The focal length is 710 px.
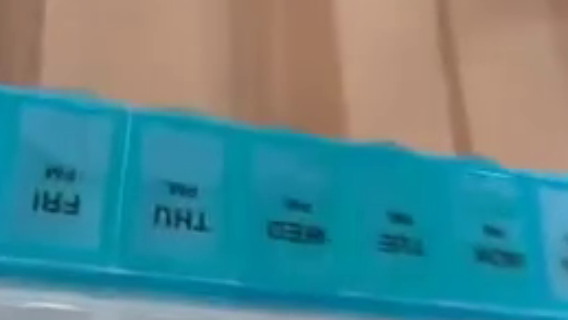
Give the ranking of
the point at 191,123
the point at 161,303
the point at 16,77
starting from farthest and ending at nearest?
1. the point at 16,77
2. the point at 191,123
3. the point at 161,303

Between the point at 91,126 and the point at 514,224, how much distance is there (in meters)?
0.109

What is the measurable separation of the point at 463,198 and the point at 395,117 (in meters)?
0.059

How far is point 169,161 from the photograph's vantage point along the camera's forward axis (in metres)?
0.168

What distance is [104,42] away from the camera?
0.223 m

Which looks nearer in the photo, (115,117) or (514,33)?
(115,117)

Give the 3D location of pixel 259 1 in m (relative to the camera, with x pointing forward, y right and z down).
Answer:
(0.247, -0.008, -0.052)

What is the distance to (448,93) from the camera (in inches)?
9.82

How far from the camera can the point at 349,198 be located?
17.6 centimetres

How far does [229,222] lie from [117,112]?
0.120ft

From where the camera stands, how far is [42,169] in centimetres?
15.9

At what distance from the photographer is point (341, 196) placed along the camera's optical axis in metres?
0.176

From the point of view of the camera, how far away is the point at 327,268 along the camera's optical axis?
16.5 centimetres

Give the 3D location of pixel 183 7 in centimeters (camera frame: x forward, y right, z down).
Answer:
(23.7, -3.2, -4.8)

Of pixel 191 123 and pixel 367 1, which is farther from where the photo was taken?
pixel 367 1

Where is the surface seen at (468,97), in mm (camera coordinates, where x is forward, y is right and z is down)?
(251, 65, -22)

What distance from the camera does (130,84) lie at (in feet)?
0.714

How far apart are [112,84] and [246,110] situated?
0.131 feet

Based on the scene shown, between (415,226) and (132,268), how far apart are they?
0.070 meters

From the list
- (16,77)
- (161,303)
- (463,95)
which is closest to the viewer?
(161,303)

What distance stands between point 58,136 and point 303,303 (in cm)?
6.7

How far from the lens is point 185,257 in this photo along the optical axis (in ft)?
0.518

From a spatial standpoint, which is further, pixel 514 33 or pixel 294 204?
pixel 514 33
